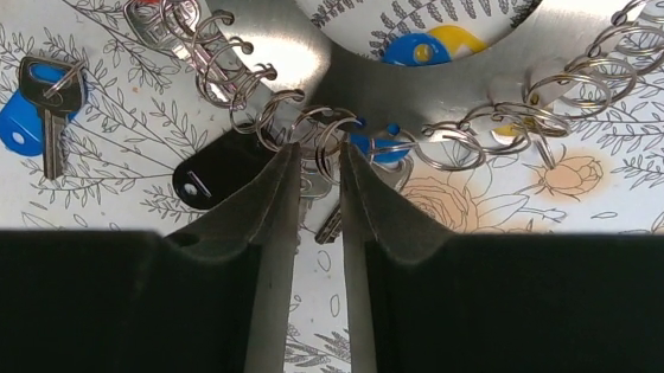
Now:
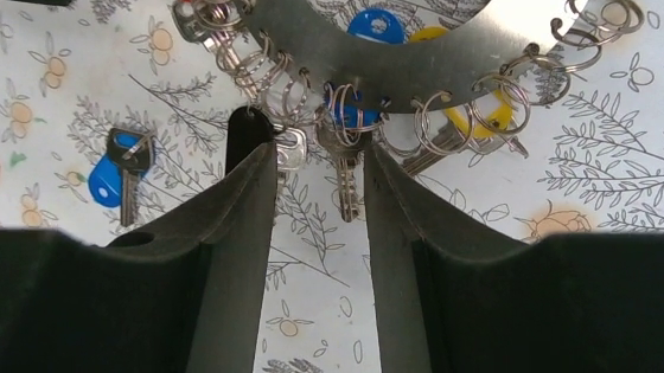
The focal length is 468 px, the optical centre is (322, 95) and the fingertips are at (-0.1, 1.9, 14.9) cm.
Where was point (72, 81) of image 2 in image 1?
out of view
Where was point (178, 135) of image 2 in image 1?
[117, 67]
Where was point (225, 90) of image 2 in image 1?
[181, 9]
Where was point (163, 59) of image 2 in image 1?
out of view
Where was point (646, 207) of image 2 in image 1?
out of view
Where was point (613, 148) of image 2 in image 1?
[643, 89]
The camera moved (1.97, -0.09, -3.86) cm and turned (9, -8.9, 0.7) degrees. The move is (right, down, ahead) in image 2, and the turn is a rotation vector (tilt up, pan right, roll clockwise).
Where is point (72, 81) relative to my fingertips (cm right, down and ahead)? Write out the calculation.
In image 1: out of view, so can't triangulate
Depth: about 22.3 cm
Right of the camera = (x - centre x) * depth / focal length = (72 - 322) * 22.3 / 468 = -11.9 cm
Down from the camera = (y - centre y) * depth / focal length = (81 - 95) * 22.3 / 468 = -0.7 cm
From the fingertips = (right, down, depth) - fingertips = (-11.9, -0.7, 22.3) - (-0.1, 1.9, 14.9) = (-11.8, -2.6, 7.4) cm
Between the fingers? no
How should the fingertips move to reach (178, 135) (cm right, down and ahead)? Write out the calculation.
In image 1: (117, 67)
Lens distortion: small
Without the rotation = (117, 67) rotated by (-9, 8.9, -0.7) degrees = (198, 142)
Disparity in x = 198 - 178 = 20 px
Pixels from centre = 198 - 322 = -124 px
Depth = (focal length * move right - pixels from centre * move ahead) / disparity = (468 * 1.97 - (-124) * (-3.86)) / 20 = (921.96 - 478.64) / 20 = 443.32 / 20 = 22.2 cm
Right of the camera = (x - centre x) * depth / focal length = (178 - 322) * 22.2 / 468 = -6.8 cm
Down from the camera = (y - centre y) * depth / focal length = (135 - 95) * 22.2 / 468 = 1.9 cm
From the fingertips = (right, down, depth) - fingertips = (-6.8, 1.9, 22.2) - (-0.1, 1.9, 14.9) = (-6.7, 0.0, 7.3) cm
Between the fingers? no
